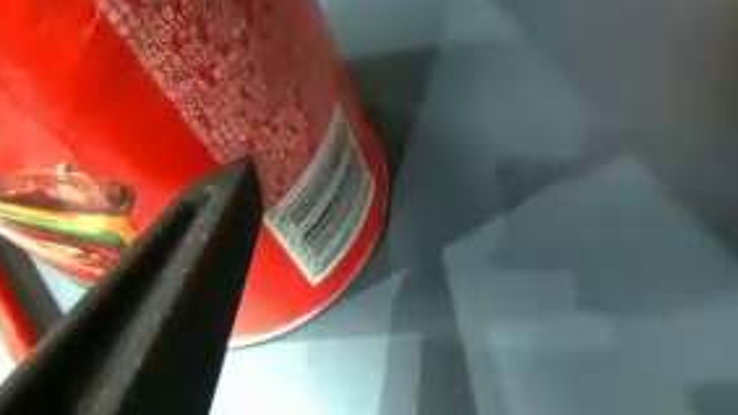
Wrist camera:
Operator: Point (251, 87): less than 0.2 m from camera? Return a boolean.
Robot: True
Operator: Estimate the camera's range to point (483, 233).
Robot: 0.194 m.
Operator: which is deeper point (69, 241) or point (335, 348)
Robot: Point (335, 348).
